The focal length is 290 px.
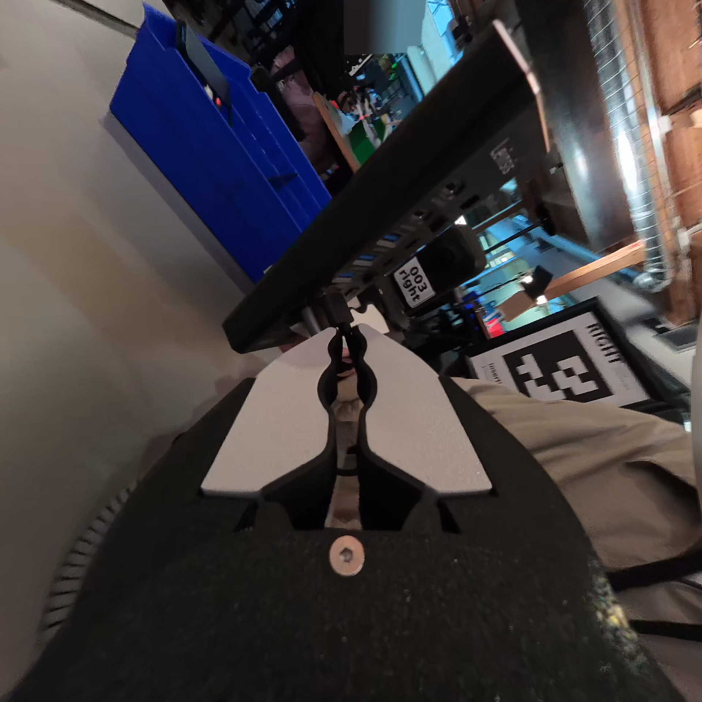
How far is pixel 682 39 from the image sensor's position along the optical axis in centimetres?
253.0

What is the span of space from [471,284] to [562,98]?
218.4cm

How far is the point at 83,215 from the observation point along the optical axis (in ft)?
0.780

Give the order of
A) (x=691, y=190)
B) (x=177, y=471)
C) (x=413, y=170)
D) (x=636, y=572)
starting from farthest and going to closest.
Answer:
(x=691, y=190), (x=636, y=572), (x=413, y=170), (x=177, y=471)

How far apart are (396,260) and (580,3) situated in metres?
4.540

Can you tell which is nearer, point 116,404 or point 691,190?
point 116,404

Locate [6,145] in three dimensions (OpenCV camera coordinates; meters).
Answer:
(-0.249, -0.149, 0.213)

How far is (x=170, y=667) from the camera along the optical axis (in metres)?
0.038

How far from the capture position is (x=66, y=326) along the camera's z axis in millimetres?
198

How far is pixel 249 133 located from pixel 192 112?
197 mm

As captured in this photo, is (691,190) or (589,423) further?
(691,190)

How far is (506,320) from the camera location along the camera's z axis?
2.357 m

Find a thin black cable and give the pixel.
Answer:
[345,320]

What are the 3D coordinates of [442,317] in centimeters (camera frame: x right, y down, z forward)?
(109.1, -40.0, 352.2)

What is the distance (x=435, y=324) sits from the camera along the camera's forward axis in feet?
11.716

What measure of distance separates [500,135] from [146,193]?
13.78 inches

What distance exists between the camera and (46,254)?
8.07 inches

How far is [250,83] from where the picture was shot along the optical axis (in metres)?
0.430
